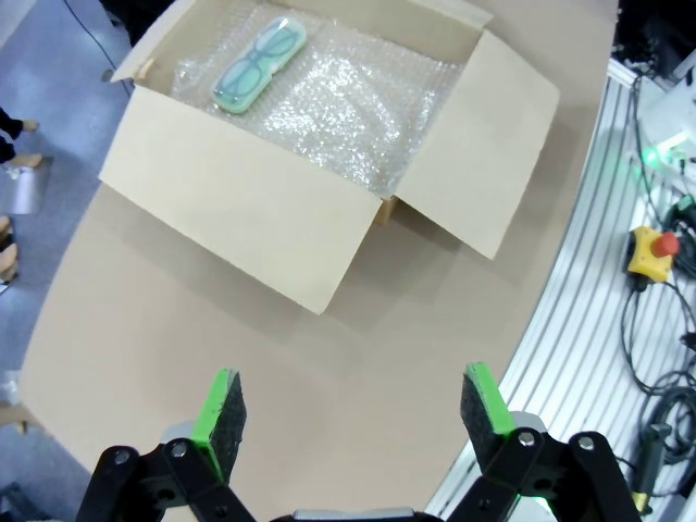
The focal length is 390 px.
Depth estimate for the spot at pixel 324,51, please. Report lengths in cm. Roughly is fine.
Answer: 50
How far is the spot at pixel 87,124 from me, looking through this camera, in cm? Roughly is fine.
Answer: 156
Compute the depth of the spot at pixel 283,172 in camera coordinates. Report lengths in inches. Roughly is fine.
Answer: 15
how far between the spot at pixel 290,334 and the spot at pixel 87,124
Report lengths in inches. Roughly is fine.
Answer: 72
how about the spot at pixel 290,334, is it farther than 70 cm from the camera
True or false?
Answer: False
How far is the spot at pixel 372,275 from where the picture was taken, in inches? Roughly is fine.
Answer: 18
